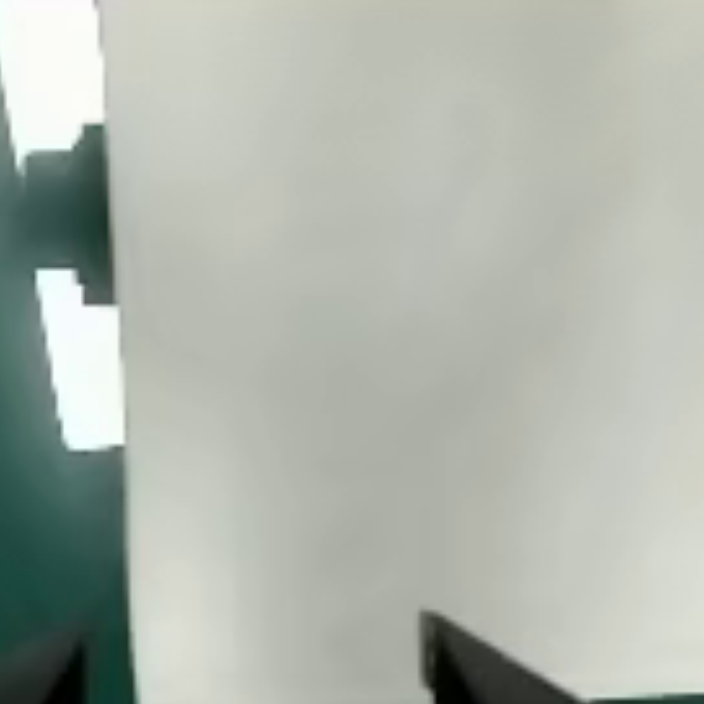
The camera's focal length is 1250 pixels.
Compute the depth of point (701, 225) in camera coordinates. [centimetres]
24.6 centimetres
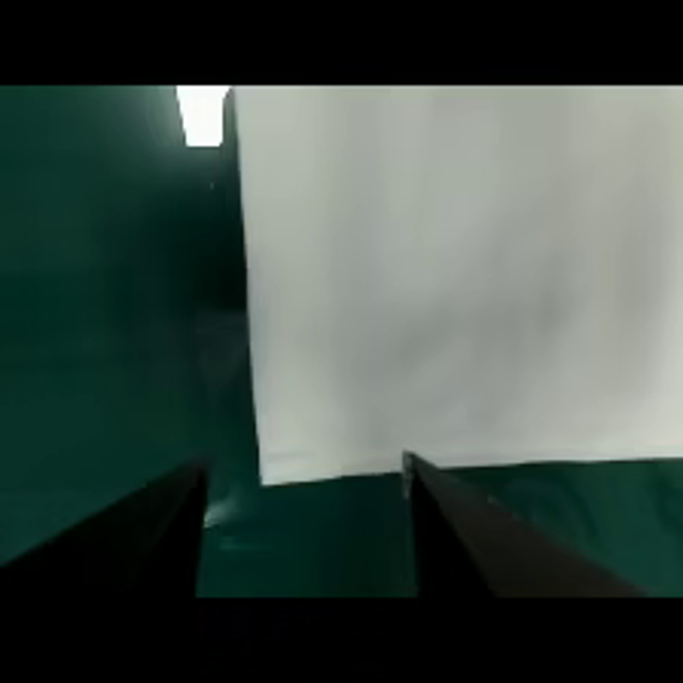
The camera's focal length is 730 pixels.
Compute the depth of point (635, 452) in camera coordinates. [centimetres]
20.6 centimetres
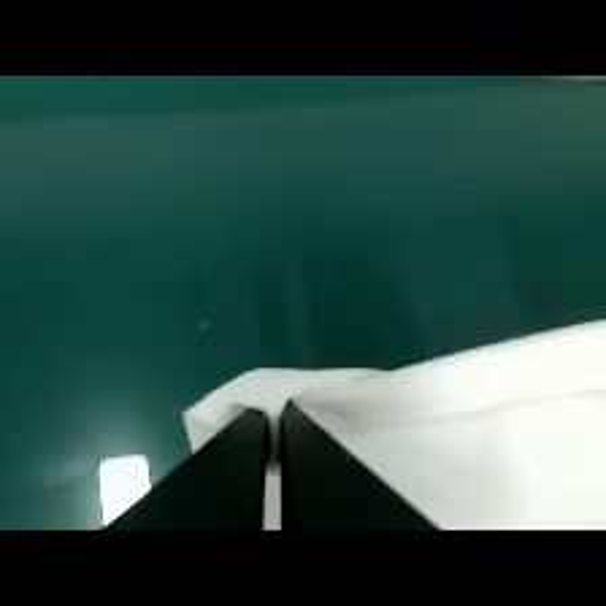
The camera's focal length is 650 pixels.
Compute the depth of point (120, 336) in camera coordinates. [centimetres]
53.6 centimetres
